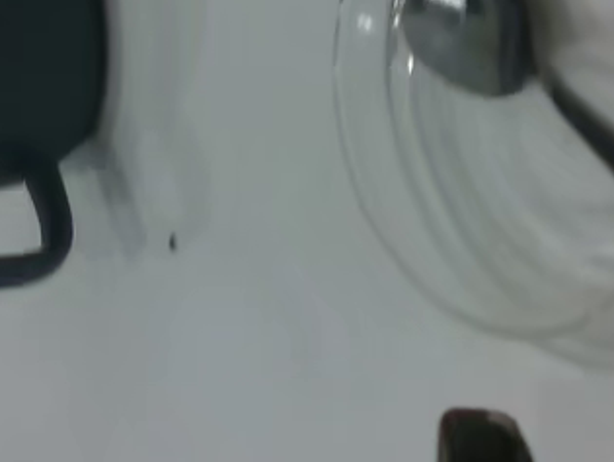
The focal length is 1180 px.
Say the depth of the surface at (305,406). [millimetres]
274 mm
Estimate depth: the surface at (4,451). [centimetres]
44.7 cm
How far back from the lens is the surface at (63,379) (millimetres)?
391 mm
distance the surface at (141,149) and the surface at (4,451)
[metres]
0.178 m
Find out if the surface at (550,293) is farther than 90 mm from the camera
Yep
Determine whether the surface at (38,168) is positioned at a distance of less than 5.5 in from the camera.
Nope
